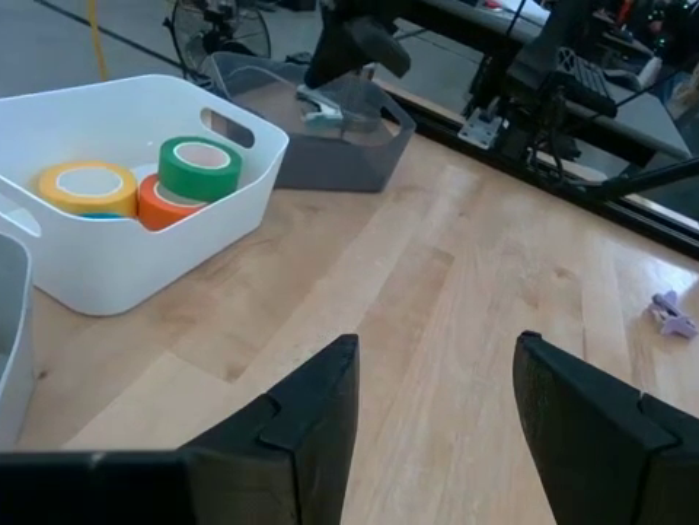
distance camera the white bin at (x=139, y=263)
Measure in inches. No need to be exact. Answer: The estimated depth of the white bin at (x=139, y=263) from the camera is 11 inches.
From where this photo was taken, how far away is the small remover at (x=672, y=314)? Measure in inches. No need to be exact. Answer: Relative to the camera, the small remover at (x=672, y=314) sits at a depth of 19 inches.
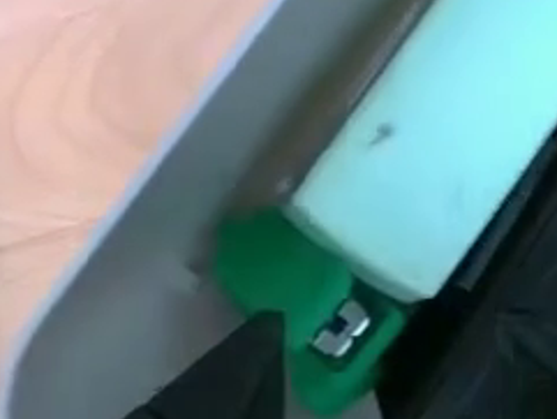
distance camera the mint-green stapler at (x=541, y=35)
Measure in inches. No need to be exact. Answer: The estimated depth of the mint-green stapler at (x=541, y=35) from the camera is 5 inches.
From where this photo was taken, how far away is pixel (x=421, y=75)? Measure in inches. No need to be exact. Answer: Relative to the camera, pixel (x=421, y=75) sits at a depth of 5 inches.
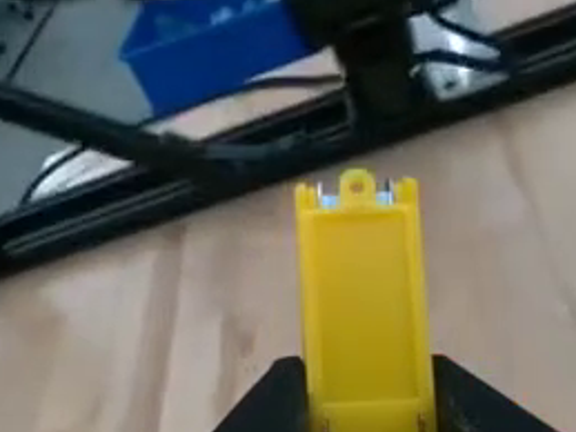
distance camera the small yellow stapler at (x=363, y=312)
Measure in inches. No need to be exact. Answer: The estimated depth of the small yellow stapler at (x=363, y=312) from the camera is 4 inches.
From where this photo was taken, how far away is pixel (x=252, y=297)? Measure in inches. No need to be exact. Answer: Relative to the camera, pixel (x=252, y=297) sits at a depth of 18 inches.
